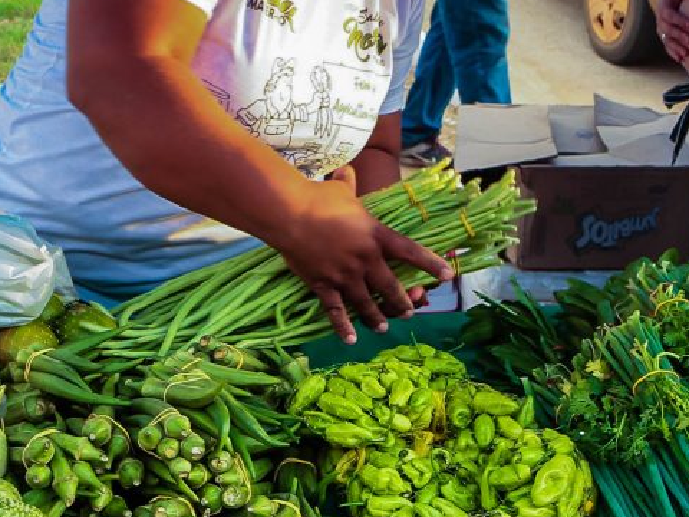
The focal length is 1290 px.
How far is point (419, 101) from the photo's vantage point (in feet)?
17.9

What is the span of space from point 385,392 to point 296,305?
0.75ft

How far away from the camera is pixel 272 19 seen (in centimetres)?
198

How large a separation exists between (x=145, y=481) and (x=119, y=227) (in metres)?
0.58

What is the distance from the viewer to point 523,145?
386 centimetres

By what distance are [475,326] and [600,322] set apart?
0.21 meters

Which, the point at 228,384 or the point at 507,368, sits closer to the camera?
the point at 228,384

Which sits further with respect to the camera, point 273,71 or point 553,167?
point 553,167

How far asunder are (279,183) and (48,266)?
1.28 feet

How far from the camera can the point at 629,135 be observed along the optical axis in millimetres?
3995

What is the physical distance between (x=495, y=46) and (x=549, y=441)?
3.57 meters

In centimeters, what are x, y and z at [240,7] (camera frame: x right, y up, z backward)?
(-16, 38, -194)

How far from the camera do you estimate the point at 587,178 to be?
3688 millimetres

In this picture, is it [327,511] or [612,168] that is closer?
[327,511]

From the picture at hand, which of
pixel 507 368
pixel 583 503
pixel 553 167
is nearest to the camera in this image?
pixel 583 503

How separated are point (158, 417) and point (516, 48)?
21.0 feet

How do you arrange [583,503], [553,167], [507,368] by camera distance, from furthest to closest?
1. [553,167]
2. [507,368]
3. [583,503]

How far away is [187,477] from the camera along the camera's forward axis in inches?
63.1

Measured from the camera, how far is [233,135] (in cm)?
174

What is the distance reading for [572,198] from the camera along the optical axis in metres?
3.71

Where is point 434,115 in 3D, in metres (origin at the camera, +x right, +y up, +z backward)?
(0.38, 0.61, -5.48)

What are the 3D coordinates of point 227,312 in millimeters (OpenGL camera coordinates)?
(-168, -76, -1863)

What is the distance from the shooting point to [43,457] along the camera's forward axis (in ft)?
5.27
